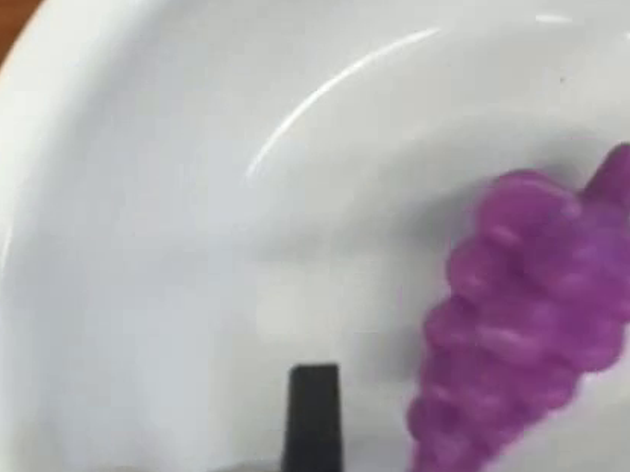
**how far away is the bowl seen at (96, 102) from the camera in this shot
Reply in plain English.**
From where the picture was taken, the bowl seen at (96, 102) is about 18.5 centimetres away.

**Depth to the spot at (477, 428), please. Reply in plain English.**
As far as I can tell, the spot at (477, 428) is 21.9 centimetres from the camera.

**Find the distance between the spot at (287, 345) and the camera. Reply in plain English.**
The distance from the camera to the spot at (287, 345) comes out to 24.2 centimetres.

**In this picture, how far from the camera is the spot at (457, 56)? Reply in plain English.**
From the viewpoint of this photo, the spot at (457, 56) is 22.7 centimetres away.

